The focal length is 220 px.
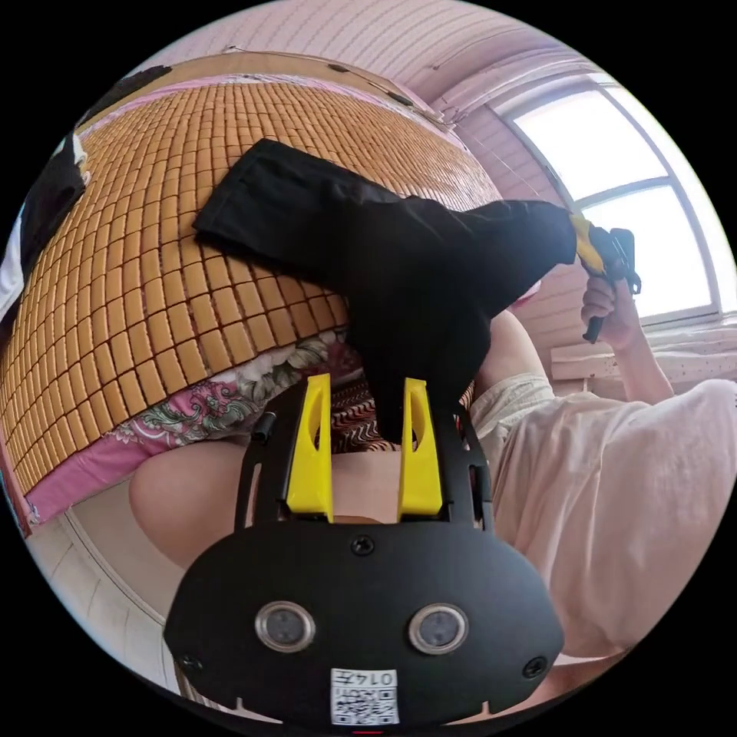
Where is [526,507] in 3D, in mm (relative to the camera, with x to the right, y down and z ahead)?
(145, 124, 150)

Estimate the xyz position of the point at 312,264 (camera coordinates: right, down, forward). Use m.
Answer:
(-0.071, -0.131, 0.229)

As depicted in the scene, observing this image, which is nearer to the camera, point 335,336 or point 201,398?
point 201,398

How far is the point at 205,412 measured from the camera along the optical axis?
18.4cm

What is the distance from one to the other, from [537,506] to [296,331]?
0.985 ft

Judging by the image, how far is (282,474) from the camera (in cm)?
6.8

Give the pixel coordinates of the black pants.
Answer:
[384, 246]

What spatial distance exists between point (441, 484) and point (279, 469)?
0.189 feet

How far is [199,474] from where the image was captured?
0.17 m

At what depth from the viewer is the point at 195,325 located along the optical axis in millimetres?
167

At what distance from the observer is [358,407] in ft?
1.42

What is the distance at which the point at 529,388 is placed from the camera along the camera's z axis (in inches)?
13.62

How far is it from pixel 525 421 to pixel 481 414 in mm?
129

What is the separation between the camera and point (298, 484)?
6.5 cm

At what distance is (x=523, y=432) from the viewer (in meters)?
0.21

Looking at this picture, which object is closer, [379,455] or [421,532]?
[421,532]

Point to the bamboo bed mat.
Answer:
[138, 253]

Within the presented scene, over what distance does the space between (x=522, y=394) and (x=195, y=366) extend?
0.48 metres

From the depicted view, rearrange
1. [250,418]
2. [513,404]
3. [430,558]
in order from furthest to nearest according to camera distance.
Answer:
[513,404] > [250,418] > [430,558]

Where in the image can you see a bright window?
[614, 169]
